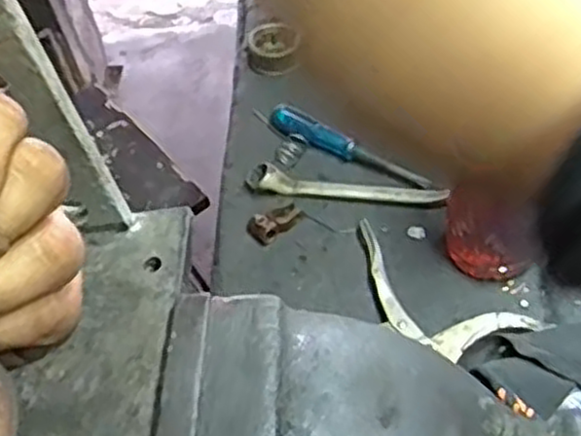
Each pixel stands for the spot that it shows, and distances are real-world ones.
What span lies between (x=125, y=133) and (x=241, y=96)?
50.8 cm

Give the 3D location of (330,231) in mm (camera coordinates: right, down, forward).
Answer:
(38, 12, 700)

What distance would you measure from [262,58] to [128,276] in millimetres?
563

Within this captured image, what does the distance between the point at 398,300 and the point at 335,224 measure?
111mm

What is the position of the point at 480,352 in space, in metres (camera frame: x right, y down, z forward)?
(0.139, 0.099, 0.542)

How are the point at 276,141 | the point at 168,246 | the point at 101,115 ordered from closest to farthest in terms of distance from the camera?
the point at 168,246
the point at 276,141
the point at 101,115

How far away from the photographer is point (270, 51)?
2.873 feet

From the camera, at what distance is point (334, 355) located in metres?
0.320

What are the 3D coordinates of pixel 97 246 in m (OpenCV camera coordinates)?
(-0.091, 0.013, 0.366)

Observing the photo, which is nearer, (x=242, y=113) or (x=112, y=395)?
(x=112, y=395)

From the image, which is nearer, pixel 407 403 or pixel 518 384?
pixel 407 403

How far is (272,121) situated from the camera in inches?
31.20

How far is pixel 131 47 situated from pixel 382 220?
5.953ft

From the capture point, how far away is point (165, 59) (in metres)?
2.256

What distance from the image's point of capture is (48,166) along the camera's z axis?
0.221 meters

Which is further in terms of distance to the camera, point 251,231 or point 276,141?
point 276,141

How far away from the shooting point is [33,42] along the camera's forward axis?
0.284m

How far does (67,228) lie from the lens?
0.231m

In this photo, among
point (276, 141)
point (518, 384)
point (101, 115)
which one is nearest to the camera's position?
point (518, 384)

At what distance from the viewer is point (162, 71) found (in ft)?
7.314

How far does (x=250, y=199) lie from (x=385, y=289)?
18.3 centimetres

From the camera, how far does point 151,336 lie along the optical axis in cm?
32.9

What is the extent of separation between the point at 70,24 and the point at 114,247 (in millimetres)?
1792
